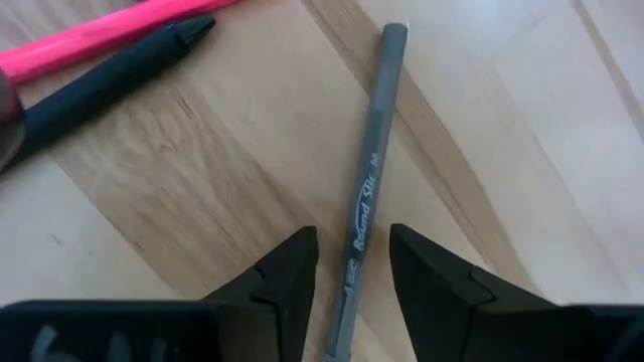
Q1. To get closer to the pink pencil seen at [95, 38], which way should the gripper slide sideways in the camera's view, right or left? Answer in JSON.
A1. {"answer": "left"}

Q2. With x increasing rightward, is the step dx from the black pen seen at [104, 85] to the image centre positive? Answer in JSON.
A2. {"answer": "yes"}

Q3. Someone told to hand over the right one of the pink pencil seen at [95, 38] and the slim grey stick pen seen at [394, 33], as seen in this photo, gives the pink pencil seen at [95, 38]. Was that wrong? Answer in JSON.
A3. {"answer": "yes"}

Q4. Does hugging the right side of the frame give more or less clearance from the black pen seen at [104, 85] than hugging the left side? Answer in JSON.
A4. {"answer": "more"}

